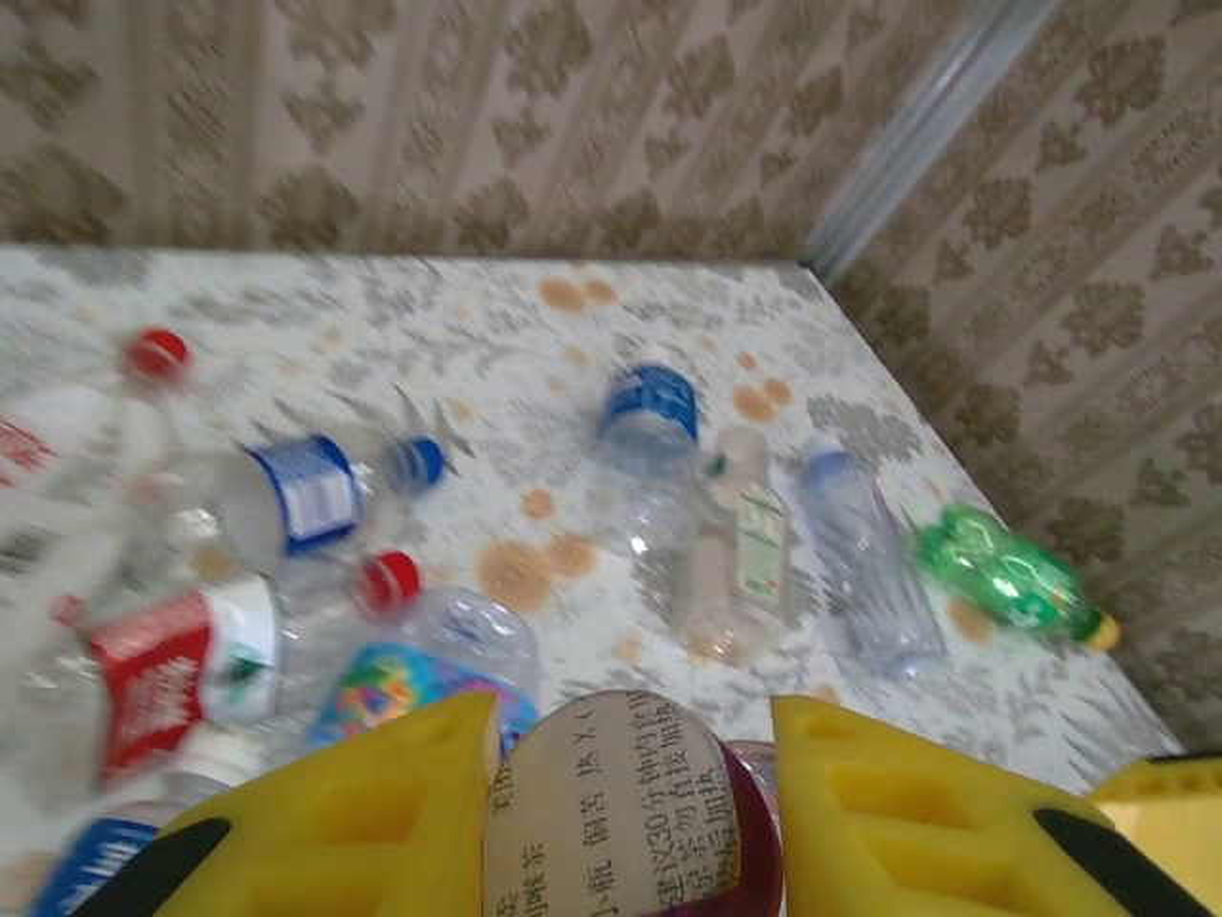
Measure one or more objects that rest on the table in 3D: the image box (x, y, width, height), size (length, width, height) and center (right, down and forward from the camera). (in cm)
1. clear plastic bottle: [672, 428, 120, 237]; [16.1, 5.5, 5.9]; [7.5, 4.6, 47.9] cm
2. clear plastic bottle: [590, 346, 109, 210]; [12.2, 6.3, 6.3]; [2.3, -0.4, 49.0] cm

